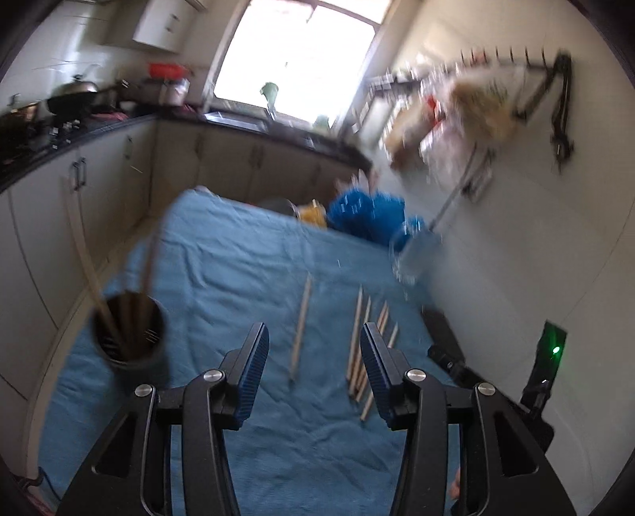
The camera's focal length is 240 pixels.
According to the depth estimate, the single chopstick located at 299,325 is 37.8 centimeters from the camera.
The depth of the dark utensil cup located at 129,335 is 18.3 centimeters.
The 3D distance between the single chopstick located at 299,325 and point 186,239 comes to 27.2 centimeters.
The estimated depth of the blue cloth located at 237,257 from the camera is 45.0 centimeters.
